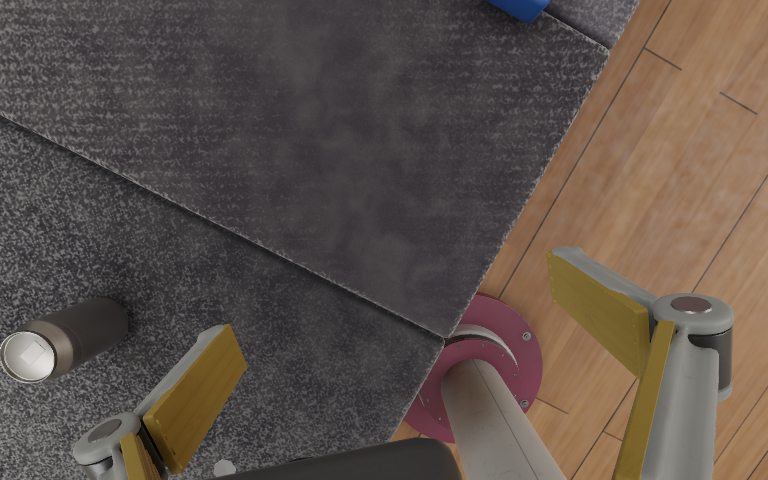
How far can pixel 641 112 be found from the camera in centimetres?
107.0

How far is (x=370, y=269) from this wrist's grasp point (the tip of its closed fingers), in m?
0.301

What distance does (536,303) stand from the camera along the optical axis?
1143 millimetres

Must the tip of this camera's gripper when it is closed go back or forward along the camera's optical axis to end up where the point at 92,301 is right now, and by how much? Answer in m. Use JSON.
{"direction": "forward", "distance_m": 0.278}

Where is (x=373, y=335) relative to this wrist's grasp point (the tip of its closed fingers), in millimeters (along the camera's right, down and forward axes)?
(-16, 93, 316)

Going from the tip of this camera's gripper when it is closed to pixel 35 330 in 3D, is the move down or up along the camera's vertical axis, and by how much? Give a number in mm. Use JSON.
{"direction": "down", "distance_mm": 58}

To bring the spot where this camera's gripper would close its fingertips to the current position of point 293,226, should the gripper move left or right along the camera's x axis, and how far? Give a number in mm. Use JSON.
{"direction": "left", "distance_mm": 115}

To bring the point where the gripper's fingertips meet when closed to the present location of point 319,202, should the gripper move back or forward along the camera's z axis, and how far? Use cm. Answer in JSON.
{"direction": "forward", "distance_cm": 28.9}

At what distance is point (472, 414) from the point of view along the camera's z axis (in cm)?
79.6

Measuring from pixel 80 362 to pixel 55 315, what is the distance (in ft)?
0.187

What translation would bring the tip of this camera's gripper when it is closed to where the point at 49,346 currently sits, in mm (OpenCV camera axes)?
(-335, 73, 199)

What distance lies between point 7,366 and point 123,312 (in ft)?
0.367

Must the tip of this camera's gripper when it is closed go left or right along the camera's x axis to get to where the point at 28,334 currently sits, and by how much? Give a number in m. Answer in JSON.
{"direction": "left", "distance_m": 0.357}

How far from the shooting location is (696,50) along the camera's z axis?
1.049 meters

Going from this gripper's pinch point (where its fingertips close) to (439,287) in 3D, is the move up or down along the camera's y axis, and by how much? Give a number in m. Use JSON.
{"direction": "down", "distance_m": 0.028}

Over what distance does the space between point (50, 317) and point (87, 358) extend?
0.193ft

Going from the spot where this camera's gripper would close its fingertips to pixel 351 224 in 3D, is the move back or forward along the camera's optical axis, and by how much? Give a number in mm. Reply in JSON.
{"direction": "forward", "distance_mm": 293}

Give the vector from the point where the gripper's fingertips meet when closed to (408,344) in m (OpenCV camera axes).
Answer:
(0.030, 0.105, 0.318)

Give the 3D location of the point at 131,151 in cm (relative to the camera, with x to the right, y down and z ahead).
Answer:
(-30.5, -10.7, 44.9)

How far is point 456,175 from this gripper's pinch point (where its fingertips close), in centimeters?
31.9
